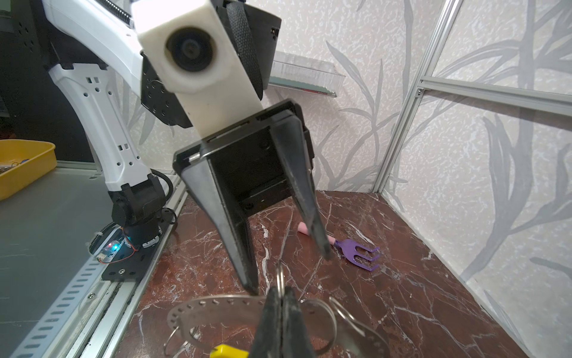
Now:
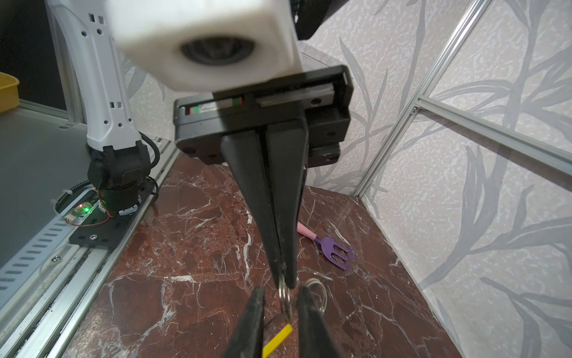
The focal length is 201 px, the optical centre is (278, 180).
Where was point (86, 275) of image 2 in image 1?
[118, 308]
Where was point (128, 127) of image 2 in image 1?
[138, 164]
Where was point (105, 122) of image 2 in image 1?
[118, 163]
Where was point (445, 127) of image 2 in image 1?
[456, 102]
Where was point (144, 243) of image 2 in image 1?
[167, 271]
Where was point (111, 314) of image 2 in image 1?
[141, 342]
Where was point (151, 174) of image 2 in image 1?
[169, 206]
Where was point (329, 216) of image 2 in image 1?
[347, 217]
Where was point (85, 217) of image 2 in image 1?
[114, 254]
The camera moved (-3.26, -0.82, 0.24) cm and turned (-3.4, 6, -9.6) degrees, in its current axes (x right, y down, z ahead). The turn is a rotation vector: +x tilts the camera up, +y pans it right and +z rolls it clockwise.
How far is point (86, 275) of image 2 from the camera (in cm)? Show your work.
In image 1: (118, 308)
Lens distortion: small, but non-square pixels can throw off triangulation
Depth ≈ 32.1 cm
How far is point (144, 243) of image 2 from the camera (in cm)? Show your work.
In image 1: (167, 271)
Lens distortion: small, but non-square pixels can throw off triangulation
Depth ≈ 39.3 cm
